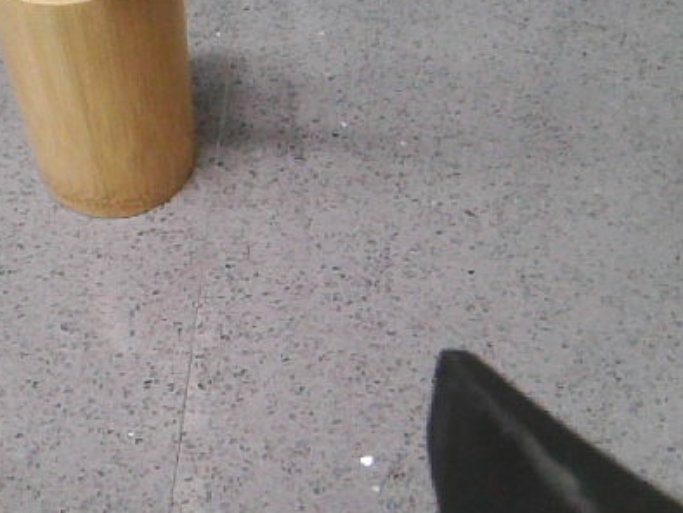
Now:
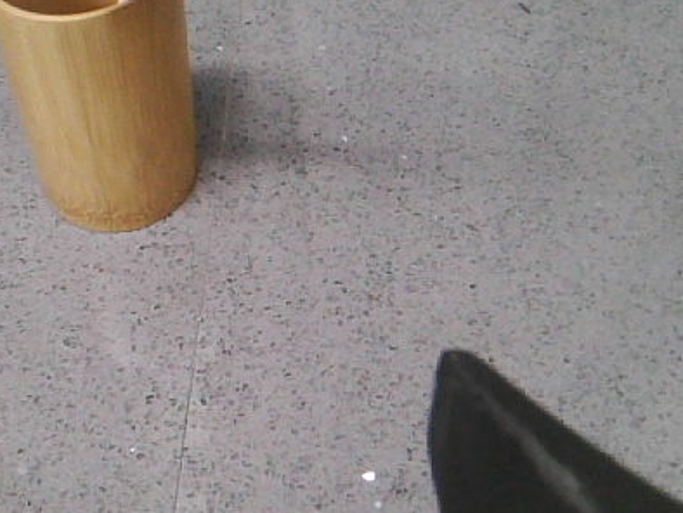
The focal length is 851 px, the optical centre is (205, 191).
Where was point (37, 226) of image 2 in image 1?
[34, 211]
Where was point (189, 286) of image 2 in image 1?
[188, 272]
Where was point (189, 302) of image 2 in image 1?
[188, 288]
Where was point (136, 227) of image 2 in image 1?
[134, 213]
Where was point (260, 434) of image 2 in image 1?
[259, 418]
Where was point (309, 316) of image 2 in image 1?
[307, 302]
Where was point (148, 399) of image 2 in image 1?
[146, 384]
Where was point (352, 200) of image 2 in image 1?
[351, 186]
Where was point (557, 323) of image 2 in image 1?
[555, 308]
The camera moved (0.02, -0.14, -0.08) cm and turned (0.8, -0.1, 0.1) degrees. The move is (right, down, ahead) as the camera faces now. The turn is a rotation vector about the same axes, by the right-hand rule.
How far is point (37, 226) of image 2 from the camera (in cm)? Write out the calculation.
In image 1: (34, 211)
Lens distortion: small
Without the rotation = (34, 211) rotated by (-0.8, 0.1, -0.1) degrees = (36, 223)
Shift in y = 223 - 226 = -3 px, too small to triangulate
Estimated depth ≈ 41.3 cm
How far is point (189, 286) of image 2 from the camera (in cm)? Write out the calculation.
In image 1: (188, 272)
Lens distortion: small
Without the rotation = (188, 272) rotated by (-0.8, 0.1, -0.1) degrees = (190, 284)
Shift in y = 284 - 286 = -2 px, too small to triangulate
Estimated depth ≈ 38.6 cm
